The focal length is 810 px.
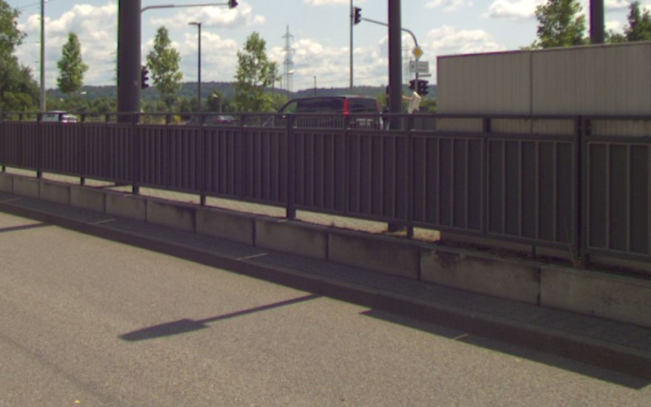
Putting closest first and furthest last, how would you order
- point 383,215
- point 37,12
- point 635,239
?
point 635,239 → point 383,215 → point 37,12

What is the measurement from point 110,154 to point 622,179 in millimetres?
6538

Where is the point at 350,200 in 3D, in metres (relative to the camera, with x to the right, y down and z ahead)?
(0.20, -0.03, 6.91)

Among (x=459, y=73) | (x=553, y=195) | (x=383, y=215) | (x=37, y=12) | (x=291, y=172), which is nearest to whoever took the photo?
(x=553, y=195)

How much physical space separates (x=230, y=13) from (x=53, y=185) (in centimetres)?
2476

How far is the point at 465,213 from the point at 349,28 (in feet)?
143

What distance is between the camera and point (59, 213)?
405 inches

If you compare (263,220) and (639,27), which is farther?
(639,27)

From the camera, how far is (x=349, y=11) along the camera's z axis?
4837cm

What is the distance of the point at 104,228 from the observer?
9070 mm

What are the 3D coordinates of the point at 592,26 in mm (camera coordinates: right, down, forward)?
(5800, -3799, 18306)

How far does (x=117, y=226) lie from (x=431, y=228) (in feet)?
14.1

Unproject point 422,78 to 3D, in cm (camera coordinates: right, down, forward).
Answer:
(509, -640, 4328)

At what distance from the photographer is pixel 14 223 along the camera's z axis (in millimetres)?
10318

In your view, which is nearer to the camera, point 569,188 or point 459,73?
point 569,188

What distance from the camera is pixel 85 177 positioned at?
10516 millimetres

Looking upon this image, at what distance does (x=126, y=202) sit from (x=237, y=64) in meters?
47.8

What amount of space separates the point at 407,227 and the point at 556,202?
4.17 ft

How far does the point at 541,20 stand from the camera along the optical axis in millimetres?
40369

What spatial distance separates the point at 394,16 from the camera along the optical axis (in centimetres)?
664

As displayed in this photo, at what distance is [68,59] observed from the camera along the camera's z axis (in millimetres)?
70980

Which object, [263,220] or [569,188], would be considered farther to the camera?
[263,220]

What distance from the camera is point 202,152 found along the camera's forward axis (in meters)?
8.44
